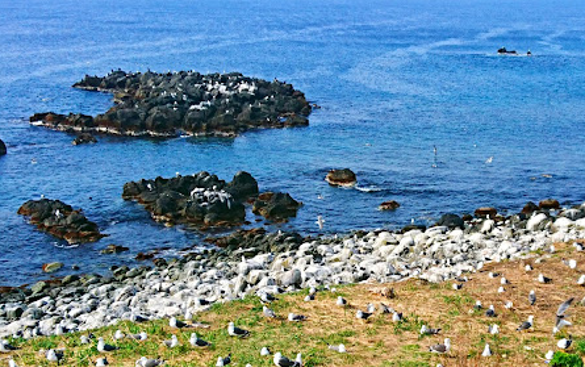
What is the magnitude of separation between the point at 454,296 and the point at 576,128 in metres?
50.0

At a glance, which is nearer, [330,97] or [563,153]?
[563,153]

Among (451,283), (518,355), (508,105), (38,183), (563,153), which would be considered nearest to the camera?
(518,355)

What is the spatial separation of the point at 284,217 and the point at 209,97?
32104 mm

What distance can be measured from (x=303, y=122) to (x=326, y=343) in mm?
49001

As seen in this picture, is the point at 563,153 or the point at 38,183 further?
the point at 563,153

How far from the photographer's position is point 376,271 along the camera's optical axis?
991 inches

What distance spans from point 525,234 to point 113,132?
41.2m

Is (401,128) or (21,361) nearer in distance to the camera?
(21,361)

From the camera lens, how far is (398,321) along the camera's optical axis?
62.4ft

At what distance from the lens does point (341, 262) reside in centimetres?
2751

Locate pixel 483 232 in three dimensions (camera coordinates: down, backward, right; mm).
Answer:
(2232, -33286, 8724)

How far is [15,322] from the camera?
76.8 ft

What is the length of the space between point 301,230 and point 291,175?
1110 cm

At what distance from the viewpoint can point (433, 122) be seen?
221ft

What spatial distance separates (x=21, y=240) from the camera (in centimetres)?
3731

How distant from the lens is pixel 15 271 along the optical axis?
3307 cm

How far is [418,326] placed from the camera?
18639 mm

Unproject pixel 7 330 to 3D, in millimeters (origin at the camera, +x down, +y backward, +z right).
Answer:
(4689, -22423, -9082)

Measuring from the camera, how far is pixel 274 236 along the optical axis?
119 feet

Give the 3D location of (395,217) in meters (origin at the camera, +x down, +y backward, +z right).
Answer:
(1.94, -40.95, 5.80)

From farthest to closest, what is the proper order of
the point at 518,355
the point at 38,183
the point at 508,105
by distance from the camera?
1. the point at 508,105
2. the point at 38,183
3. the point at 518,355

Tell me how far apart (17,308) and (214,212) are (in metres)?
15.9
